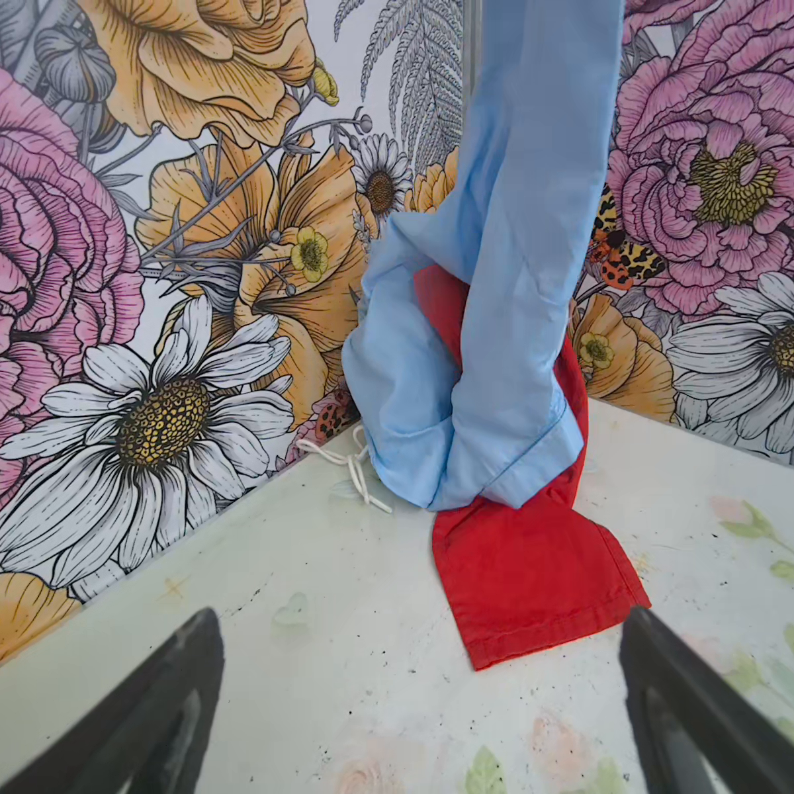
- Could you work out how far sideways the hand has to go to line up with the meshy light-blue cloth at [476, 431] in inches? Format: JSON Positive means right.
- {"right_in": 2.4}
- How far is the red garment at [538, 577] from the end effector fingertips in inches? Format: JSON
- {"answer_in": 15.2}
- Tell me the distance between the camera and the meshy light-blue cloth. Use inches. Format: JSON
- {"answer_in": 18.7}
